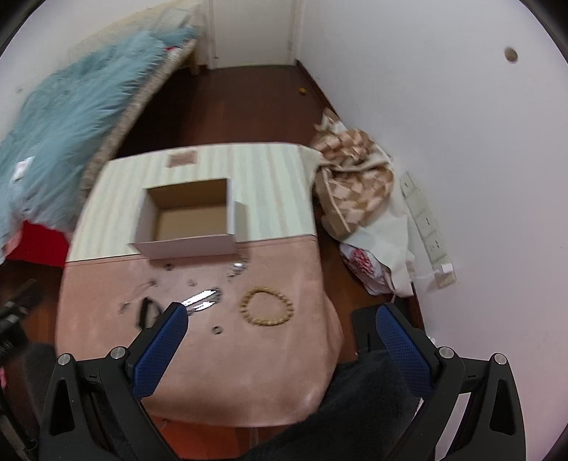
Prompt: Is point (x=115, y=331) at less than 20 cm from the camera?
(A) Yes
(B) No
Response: B

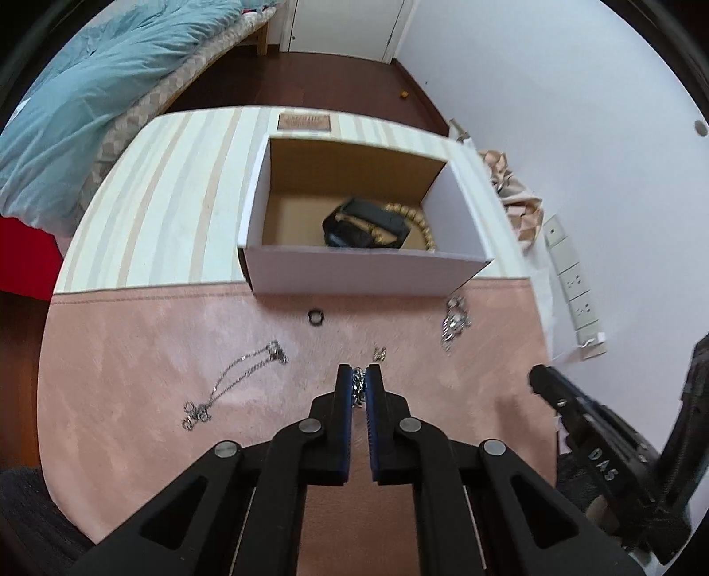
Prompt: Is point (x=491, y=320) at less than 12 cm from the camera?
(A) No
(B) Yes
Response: A

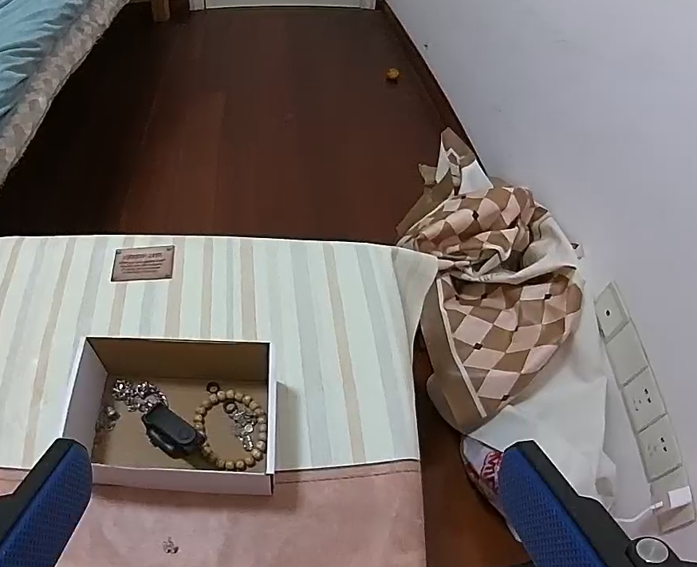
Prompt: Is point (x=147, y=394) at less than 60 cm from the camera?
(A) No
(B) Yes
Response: B

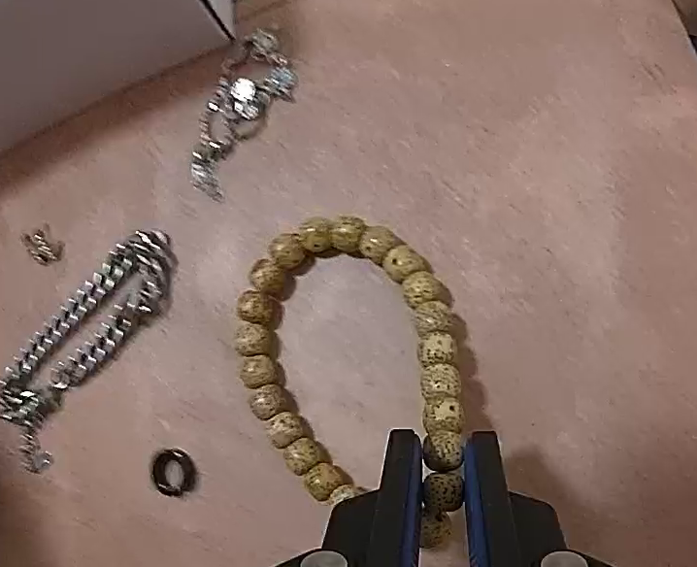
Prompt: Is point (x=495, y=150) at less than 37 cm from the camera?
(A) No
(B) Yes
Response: B

